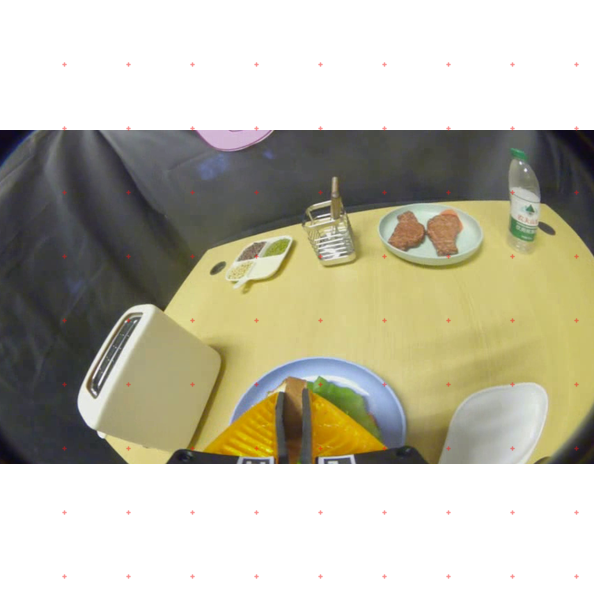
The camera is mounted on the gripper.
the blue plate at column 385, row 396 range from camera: 217 mm
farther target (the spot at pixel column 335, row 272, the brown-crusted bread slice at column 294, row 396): the spot at pixel column 335, row 272
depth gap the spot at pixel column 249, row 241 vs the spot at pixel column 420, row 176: 190 mm
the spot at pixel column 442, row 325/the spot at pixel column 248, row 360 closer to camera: the spot at pixel column 442, row 325
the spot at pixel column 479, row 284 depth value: 276 mm
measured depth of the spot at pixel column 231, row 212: 709 mm
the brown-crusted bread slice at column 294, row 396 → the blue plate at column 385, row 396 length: 143 mm
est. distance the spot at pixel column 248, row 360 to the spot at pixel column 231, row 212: 595 mm
